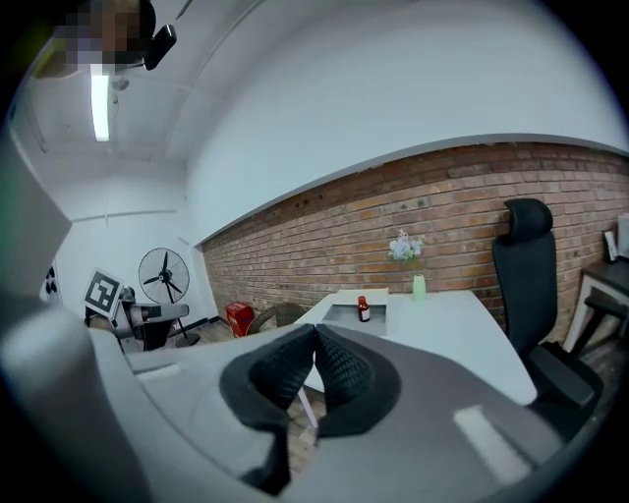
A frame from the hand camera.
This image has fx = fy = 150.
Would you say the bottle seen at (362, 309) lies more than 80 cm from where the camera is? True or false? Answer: False
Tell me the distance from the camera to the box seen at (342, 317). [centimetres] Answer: Around 62.0 cm
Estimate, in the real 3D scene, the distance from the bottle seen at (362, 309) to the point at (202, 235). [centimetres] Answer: Around 223.3 cm
